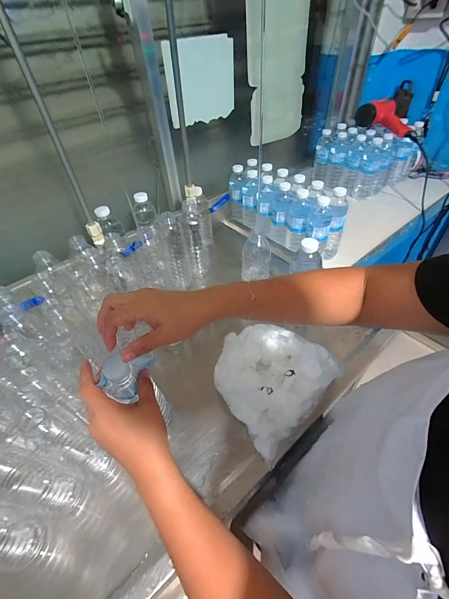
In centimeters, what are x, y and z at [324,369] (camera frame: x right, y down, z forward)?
(17.8, 12.4, 49.3)

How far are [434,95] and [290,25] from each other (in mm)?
647

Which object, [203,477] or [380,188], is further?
[380,188]

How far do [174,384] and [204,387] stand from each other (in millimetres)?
57

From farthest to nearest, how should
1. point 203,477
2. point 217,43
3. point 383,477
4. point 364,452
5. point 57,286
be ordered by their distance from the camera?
point 217,43
point 57,286
point 203,477
point 364,452
point 383,477

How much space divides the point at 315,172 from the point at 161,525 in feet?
3.78

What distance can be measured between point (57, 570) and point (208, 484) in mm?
252

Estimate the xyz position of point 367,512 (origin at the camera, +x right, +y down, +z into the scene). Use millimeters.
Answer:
(108, 160, 209)

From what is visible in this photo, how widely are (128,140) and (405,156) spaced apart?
3.188 ft

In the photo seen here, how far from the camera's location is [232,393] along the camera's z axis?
454 millimetres

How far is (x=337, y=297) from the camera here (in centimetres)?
36.1

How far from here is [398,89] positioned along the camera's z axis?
3.485ft

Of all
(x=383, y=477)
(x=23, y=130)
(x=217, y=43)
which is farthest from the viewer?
(x=23, y=130)

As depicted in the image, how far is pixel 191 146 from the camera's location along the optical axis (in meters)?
1.03

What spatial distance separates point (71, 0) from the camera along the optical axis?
0.66 metres

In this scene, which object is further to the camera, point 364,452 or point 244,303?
point 244,303

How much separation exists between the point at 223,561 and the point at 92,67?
3.416ft

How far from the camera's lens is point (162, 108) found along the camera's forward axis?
2.130 ft

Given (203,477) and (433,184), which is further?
(433,184)

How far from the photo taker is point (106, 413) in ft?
1.00

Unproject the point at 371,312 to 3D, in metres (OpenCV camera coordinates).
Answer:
(0.187, 0.017, 0.354)

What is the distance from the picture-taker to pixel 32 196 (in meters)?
0.82

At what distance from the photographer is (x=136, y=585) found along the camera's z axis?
0.35 metres
